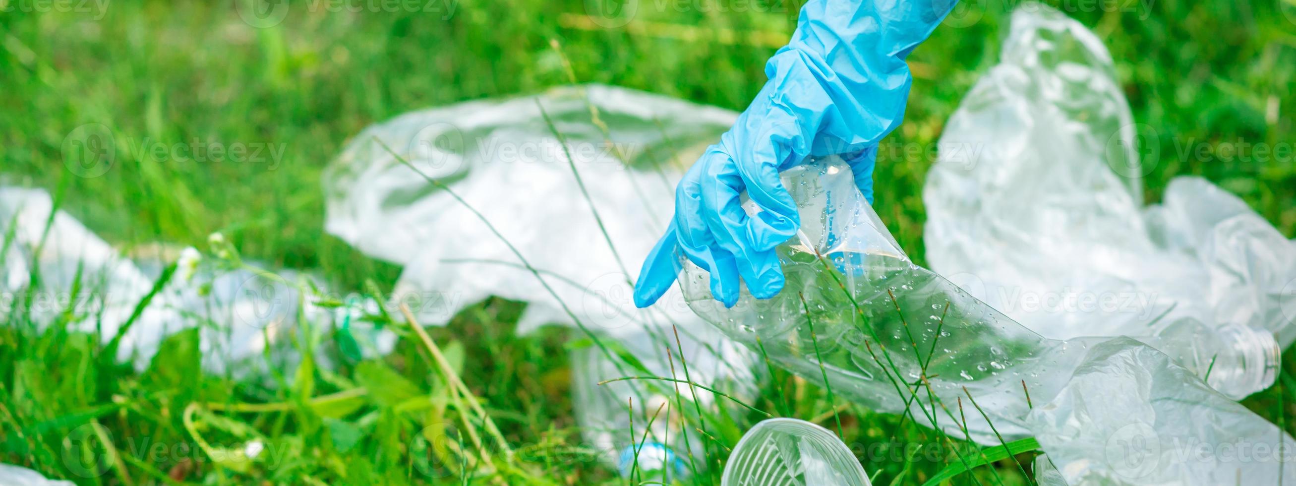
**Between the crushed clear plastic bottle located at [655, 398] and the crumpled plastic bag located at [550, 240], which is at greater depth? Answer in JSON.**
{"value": "crumpled plastic bag"}

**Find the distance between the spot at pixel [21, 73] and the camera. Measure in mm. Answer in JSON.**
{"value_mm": 1028}

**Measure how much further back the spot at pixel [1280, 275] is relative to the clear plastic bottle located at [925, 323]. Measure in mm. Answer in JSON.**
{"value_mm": 106}

